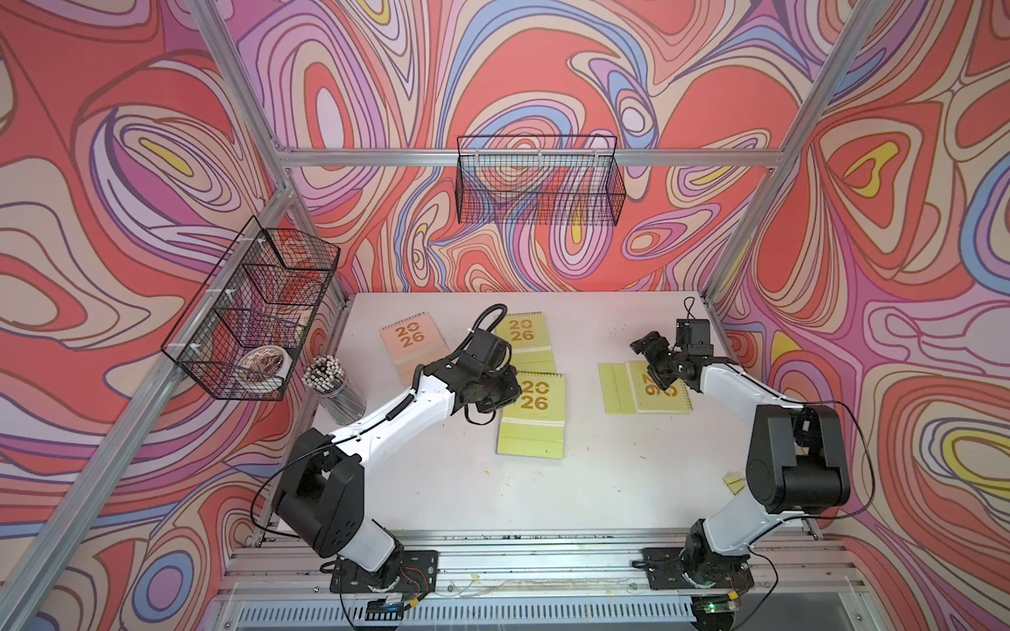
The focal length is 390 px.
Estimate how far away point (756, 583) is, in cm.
73.6
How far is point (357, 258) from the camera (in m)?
1.157
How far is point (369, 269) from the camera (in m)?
1.181
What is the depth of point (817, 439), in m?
0.506
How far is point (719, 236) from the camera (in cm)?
110.7
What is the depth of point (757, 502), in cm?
50.2
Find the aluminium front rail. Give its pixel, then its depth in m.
(487, 581), 0.742 m
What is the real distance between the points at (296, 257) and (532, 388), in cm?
69.1
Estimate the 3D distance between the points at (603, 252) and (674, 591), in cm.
84.7
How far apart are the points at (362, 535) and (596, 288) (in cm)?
96.4
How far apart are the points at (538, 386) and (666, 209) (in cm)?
58.7
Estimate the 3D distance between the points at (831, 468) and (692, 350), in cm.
30.9
